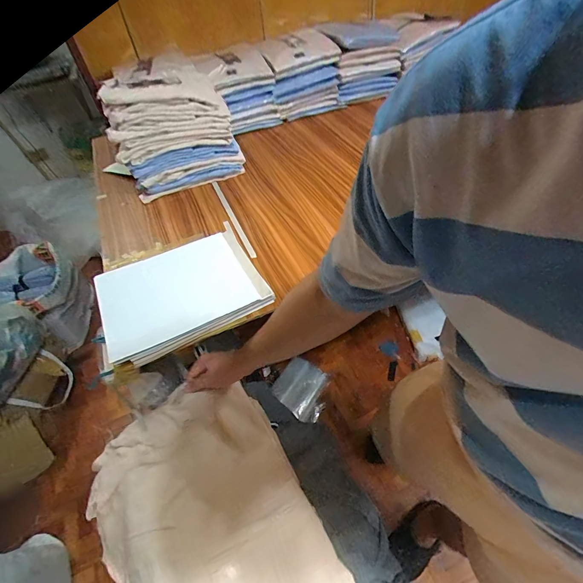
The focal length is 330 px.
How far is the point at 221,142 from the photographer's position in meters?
0.797

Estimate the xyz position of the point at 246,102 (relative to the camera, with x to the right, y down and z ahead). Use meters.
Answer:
(-0.129, -0.547, 0.955)

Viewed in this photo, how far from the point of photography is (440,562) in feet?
3.213

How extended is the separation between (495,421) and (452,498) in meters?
0.282

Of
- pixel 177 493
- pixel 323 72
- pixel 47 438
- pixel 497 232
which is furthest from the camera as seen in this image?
pixel 47 438

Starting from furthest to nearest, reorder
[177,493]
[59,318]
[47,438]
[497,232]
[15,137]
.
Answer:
[15,137] → [59,318] → [47,438] → [177,493] → [497,232]

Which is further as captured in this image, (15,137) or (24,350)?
(15,137)

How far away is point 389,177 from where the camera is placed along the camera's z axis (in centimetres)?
25.0

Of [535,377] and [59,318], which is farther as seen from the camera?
[59,318]

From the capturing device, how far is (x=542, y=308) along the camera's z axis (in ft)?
0.672

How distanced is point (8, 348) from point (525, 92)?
1386 mm

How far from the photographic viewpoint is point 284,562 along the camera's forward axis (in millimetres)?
544

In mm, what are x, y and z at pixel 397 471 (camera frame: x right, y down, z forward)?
(368, 622, 1141)

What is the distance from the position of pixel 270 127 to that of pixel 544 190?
38.41 inches

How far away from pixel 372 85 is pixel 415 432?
1043 mm

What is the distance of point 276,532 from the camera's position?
22.46 inches

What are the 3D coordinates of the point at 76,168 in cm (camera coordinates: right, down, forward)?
(-119.4, -68.0, 183.0)

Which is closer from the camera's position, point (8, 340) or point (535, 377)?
point (535, 377)

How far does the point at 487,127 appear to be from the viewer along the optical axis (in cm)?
19.3

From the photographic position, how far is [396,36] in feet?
3.454

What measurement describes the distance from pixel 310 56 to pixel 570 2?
39.13 inches

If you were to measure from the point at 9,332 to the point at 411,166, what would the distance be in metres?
1.320

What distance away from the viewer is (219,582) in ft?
1.677
